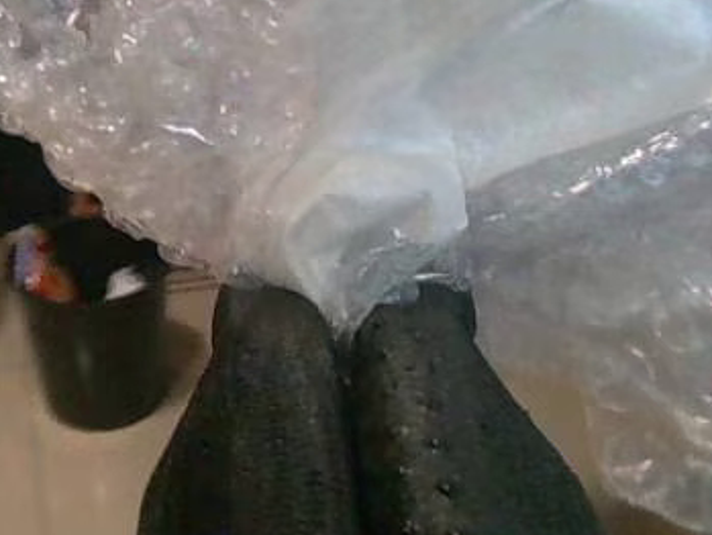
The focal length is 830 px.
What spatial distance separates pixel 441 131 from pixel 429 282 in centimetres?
1.7

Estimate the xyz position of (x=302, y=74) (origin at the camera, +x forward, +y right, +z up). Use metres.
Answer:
(0.096, -0.006, 0.023)

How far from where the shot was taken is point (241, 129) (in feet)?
0.33

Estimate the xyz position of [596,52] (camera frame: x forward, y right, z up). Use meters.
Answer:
(0.094, 0.026, 0.024)

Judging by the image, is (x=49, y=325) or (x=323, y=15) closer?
(x=323, y=15)

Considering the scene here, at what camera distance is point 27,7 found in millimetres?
107

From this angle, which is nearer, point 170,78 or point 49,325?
point 170,78

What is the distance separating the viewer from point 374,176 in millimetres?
90

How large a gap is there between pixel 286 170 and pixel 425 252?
0.02 meters

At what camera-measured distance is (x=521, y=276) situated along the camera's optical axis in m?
0.10

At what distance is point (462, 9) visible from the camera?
0.298 feet

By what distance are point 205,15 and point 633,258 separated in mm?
60

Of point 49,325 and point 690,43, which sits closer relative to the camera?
point 690,43

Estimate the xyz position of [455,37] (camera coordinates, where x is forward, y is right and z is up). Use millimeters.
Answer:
(92, 11, 25)

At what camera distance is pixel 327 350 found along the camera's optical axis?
83 mm

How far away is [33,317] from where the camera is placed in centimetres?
104.6

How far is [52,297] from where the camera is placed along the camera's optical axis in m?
1.09

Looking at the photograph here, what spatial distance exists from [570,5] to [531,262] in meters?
0.03

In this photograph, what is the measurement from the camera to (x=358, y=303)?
0.299ft

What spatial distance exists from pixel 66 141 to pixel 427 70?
5.1 centimetres
